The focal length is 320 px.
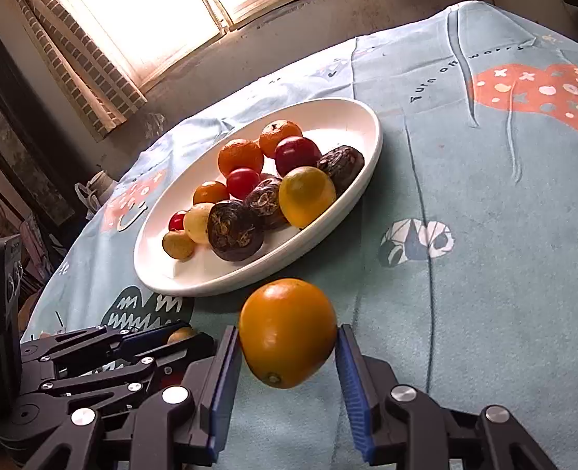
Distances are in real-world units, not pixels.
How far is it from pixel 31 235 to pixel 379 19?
7.293 ft

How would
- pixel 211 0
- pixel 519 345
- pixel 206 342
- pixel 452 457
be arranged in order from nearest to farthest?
pixel 452 457 < pixel 519 345 < pixel 206 342 < pixel 211 0

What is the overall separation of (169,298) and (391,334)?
0.200 meters

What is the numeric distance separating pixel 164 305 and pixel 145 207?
237 mm

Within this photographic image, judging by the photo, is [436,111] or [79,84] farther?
[79,84]

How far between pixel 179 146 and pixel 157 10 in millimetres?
898

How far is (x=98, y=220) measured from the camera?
547 mm

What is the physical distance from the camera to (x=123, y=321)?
0.283 meters

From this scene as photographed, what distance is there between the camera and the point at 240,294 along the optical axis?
0.223 meters

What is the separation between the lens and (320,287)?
0.626 ft

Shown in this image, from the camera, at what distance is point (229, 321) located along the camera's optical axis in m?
0.211

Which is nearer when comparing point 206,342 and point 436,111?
point 206,342

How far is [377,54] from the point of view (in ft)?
1.296

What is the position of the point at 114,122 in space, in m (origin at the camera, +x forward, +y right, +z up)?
(1.102, -0.706, 0.466)

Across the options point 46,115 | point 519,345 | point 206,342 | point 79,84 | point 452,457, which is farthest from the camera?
point 46,115

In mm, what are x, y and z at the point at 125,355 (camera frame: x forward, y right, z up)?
(183, -110, -79)

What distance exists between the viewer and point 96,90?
1.071 meters

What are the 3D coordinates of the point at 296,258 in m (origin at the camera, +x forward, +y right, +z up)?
(0.196, 0.005, -0.014)

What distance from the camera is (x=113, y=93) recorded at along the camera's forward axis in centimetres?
109.2

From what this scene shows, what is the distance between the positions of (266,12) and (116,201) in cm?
83.3

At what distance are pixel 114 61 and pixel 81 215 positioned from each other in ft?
2.895

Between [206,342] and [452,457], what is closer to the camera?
[452,457]

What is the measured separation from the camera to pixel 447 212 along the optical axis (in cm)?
17.0
